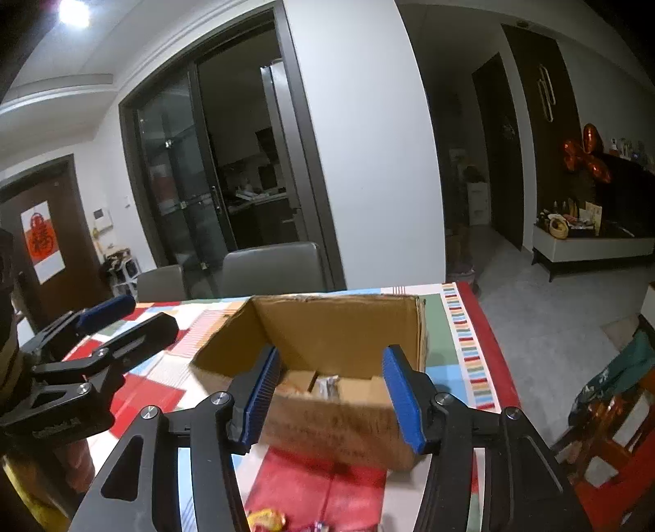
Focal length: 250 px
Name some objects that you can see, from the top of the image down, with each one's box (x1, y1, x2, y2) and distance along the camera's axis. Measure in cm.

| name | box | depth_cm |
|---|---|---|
| brown wooden door | [473, 54, 524, 250] | 178.9 |
| glass sliding door | [137, 70, 234, 298] | 155.5 |
| white drawer cabinet | [467, 182, 490, 225] | 278.2 |
| gray chair | [221, 242, 326, 297] | 72.6 |
| gray chair | [137, 264, 189, 302] | 86.0 |
| cardboard box | [190, 295, 427, 470] | 32.5 |

